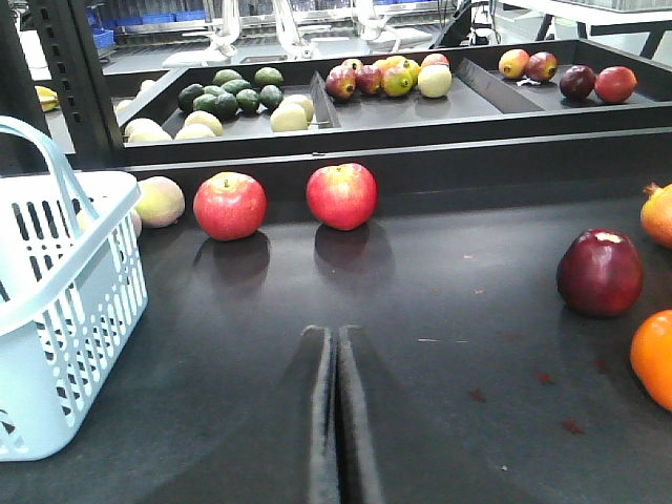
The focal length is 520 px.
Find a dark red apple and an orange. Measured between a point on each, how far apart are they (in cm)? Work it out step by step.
Dark red apple: at (601, 273), depth: about 49.2 cm
Orange: at (652, 341), depth: about 41.7 cm
Difference across the image: about 4.9 cm
Depth difference = 49.2 - 41.7 = 7.5 cm
Straight-line distance = sqrt(difference across the image^2 + depth difference^2) = sqrt(4.9^2 + 7.5^2) = 9.0 cm
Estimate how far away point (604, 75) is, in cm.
113.5
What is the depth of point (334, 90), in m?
1.348
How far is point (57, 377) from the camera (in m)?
0.402
